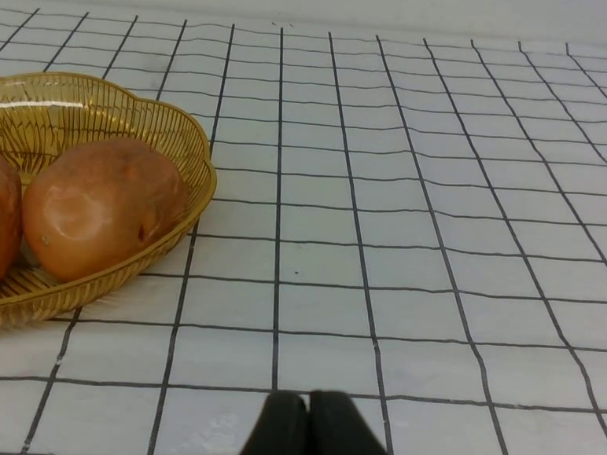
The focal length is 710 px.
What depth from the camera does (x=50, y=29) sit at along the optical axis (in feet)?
2.199

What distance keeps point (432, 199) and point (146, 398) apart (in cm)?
24.6

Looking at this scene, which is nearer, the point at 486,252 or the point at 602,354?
the point at 602,354

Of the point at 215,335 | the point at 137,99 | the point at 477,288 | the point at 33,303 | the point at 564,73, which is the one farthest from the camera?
the point at 564,73

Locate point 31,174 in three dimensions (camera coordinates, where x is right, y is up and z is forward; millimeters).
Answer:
(-171, 33, 446)

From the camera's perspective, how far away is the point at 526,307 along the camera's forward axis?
0.388m

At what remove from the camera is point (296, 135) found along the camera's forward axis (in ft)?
1.758

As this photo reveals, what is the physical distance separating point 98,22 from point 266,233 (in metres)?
0.390

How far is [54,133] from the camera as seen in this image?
0.467 metres

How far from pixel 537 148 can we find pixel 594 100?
0.435 ft

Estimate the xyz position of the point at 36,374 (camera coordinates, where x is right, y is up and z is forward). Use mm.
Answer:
(-119, -66, 315)

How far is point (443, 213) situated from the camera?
462mm

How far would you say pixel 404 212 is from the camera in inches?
18.08

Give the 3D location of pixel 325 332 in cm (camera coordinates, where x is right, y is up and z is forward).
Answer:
(1.1, -5.3, 35.5)

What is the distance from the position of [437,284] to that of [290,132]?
0.642 feet

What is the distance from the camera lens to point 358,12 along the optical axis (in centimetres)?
74.7

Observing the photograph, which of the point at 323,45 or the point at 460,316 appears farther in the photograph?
the point at 323,45

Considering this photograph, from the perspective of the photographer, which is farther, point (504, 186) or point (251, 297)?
point (504, 186)

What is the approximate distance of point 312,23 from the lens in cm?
75.3

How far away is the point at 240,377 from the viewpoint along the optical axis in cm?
32.4

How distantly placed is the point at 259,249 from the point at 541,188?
0.215 metres

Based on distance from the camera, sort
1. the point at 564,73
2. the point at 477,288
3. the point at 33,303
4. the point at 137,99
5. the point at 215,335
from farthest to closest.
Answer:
the point at 564,73, the point at 137,99, the point at 477,288, the point at 215,335, the point at 33,303

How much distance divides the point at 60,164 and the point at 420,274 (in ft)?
0.661
